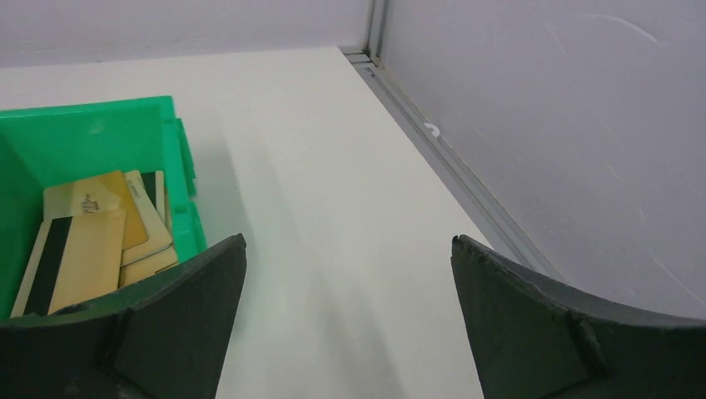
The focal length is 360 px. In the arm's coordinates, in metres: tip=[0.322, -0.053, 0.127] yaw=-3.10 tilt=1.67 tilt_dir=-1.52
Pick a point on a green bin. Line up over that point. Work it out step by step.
Green bin: pixel (67, 143)
Going straight down, the gripper lands at: (328, 354)
Error right in the picture ≈ -0.201 m
Error up in the picture ≈ 0.122 m
Picture right, in the arm's axes = (cos(yaw), sin(yaw)) = (cos(-3.10), sin(-3.10)) = (-0.999, -0.042)
Picture up, in the arm's axes = (-sin(yaw), cos(yaw)) = (0.042, -0.999)
Move = error right × picture right + error up × picture up = -0.201 × (-0.999, -0.042) + 0.122 × (0.042, -0.999) = (0.206, -0.113) m
Target = tip + move = (0.322, -0.053) + (0.206, -0.113) = (0.528, -0.166) m
Length of the move = √(0.206² + (-0.113)²) = 0.235 m
Lined up to begin with (within 0.02 m)? 0.235 ≥ 0.02, so no
